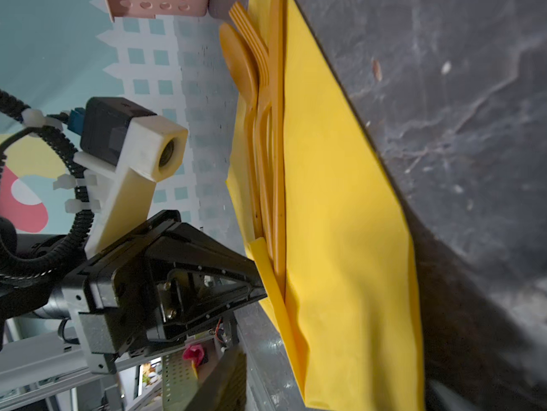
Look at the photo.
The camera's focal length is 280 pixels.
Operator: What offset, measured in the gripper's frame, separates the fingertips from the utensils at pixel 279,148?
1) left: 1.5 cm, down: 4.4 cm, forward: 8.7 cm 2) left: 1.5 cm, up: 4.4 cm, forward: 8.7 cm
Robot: 2
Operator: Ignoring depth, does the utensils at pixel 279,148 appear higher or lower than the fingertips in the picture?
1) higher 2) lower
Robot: 1
